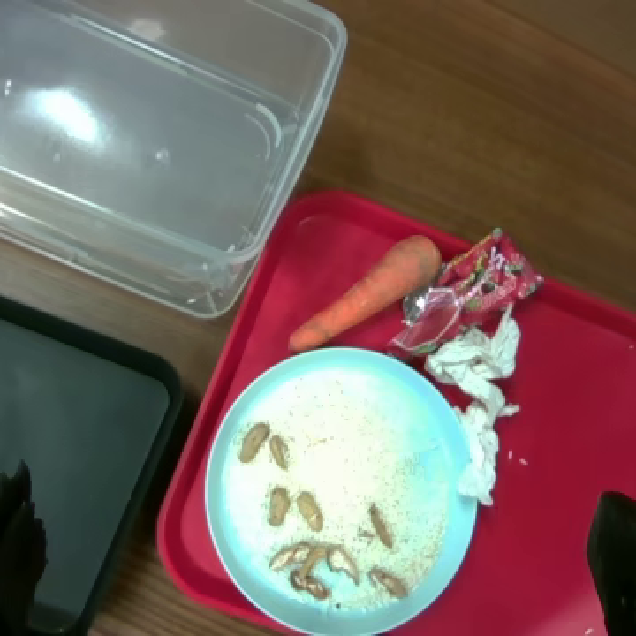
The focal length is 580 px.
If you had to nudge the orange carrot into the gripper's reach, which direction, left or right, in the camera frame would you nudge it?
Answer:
left
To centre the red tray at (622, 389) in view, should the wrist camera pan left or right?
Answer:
right
